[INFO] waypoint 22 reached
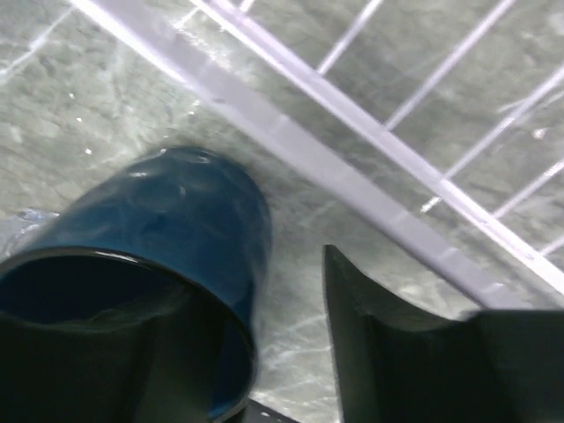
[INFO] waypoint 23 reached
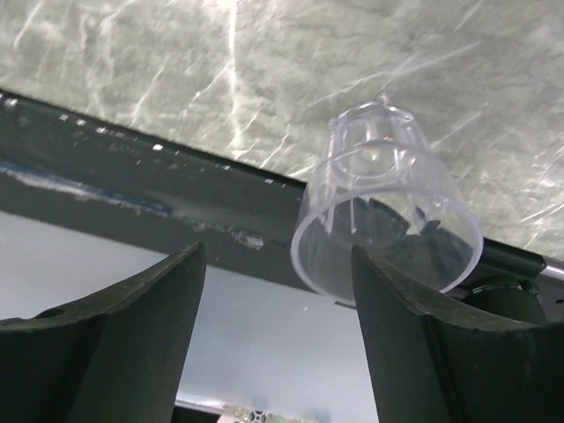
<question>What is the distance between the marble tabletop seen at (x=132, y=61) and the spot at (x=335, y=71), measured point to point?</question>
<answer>approx. 11.7 cm</answer>
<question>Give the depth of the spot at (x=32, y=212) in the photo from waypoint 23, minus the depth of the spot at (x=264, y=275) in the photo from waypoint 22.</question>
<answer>15.4 cm</answer>
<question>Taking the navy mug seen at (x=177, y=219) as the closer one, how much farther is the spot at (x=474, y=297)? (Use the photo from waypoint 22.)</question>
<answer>approx. 9.5 cm</answer>
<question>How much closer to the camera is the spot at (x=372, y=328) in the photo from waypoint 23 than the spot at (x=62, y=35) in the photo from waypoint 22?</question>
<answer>3.1 cm</answer>
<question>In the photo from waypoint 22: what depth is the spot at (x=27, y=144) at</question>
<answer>approx. 16.8 cm</answer>
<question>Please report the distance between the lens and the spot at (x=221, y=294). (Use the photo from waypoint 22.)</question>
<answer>approx. 9.8 cm</answer>
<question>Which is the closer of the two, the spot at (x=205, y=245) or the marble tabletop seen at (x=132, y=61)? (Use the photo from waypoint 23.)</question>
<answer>the marble tabletop seen at (x=132, y=61)</answer>
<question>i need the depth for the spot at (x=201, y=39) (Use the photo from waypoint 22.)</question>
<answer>approx. 14.0 cm</answer>
